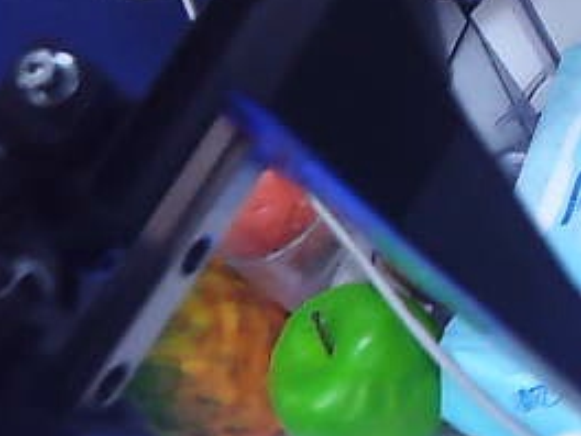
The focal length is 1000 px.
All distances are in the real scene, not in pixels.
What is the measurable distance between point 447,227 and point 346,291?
329 millimetres

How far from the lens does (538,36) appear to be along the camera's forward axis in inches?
19.16

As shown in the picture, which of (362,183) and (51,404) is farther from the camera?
(51,404)

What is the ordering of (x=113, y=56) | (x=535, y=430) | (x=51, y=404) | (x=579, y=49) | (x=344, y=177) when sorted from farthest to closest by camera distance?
(x=113, y=56)
(x=579, y=49)
(x=535, y=430)
(x=51, y=404)
(x=344, y=177)

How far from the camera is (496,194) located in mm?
116

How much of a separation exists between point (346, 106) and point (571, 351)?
38mm

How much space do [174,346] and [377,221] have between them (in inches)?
13.92

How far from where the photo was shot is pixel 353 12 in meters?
0.117

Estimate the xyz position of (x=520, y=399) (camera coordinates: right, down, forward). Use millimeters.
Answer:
(89, 71, 380)

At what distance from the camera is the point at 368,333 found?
421 mm

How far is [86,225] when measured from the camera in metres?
0.140

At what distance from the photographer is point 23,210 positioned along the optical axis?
0.139 metres

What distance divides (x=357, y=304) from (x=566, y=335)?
1.051ft

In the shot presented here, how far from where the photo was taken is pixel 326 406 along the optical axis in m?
0.417

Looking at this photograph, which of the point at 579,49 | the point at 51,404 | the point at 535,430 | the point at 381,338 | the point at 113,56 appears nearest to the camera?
the point at 51,404

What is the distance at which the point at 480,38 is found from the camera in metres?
0.452

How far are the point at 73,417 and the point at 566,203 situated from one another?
12.64 inches

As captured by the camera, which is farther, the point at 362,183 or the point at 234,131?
the point at 234,131

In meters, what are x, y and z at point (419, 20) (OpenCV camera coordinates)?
(0.015, -0.023, 0.118)

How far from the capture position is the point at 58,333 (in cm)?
13.8

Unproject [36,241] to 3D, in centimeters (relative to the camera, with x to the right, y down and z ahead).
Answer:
(-3.3, 0.3, 14.0)

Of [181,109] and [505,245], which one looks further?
[181,109]
